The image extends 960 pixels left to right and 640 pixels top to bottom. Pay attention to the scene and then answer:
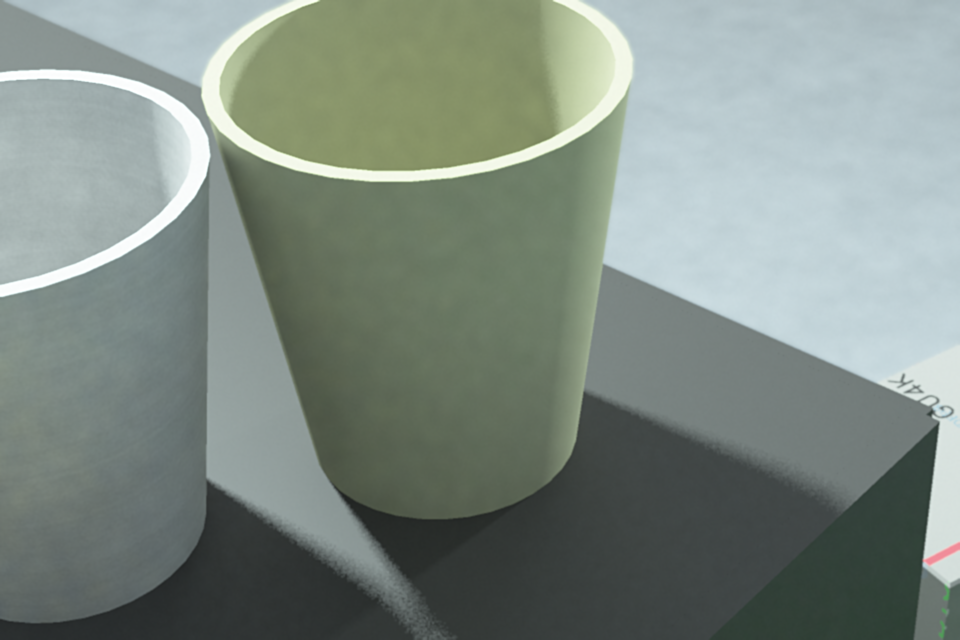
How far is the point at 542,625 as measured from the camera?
1.127 ft

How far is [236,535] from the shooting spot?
368mm

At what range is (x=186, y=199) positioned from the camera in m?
0.315

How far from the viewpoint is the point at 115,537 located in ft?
1.118

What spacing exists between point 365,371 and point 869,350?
165.9 cm

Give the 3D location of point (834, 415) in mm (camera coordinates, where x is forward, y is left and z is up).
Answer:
(389, -74, -20)

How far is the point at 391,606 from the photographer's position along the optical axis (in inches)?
13.75

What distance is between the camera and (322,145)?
14.86 inches

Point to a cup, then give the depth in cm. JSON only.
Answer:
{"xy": [436, 264], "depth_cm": 32.2}

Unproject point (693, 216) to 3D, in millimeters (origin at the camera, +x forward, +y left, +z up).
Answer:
(2172, -248, 120)

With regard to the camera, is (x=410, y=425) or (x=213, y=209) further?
(x=213, y=209)

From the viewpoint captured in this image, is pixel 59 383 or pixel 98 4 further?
pixel 98 4

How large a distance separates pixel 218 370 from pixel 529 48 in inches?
4.04

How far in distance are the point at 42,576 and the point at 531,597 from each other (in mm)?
90

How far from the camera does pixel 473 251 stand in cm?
32.2

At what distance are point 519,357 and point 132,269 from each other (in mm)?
76

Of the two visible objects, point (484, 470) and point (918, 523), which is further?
point (918, 523)

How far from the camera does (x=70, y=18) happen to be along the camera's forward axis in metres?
2.676
